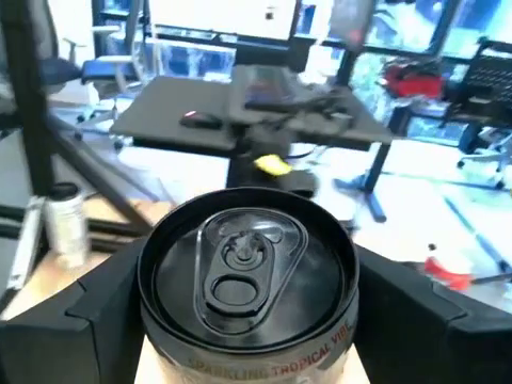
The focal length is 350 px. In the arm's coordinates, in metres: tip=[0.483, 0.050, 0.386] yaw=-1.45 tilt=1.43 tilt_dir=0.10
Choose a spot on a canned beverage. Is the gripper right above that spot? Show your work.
Canned beverage: pixel (245, 280)
Where the gripper would land: (251, 250)
Offset right in the picture ≈ -0.005 m
Offset up in the picture ≈ -0.023 m
Picture right, in the arm's axes = (cos(yaw), sin(yaw)) = (cos(-1.45), sin(-1.45)) = (0.121, -0.993)
Picture up, in the arm's axes = (-sin(yaw), cos(yaw)) = (0.993, 0.121)
Move = offset right × picture right + offset up × picture up = -0.005 × (0.121, -0.993) + (-0.023) × (0.993, 0.121) = (-0.023, 0.002) m
New position = tip + move = (0.483, 0.050) + (-0.023, 0.002) = (0.460, 0.052) m
Length of the move = √((-0.023)² + 0.002²) = 0.023 m
Lined up (within 0.02 m)? 0.023 ≥ 0.02, so no
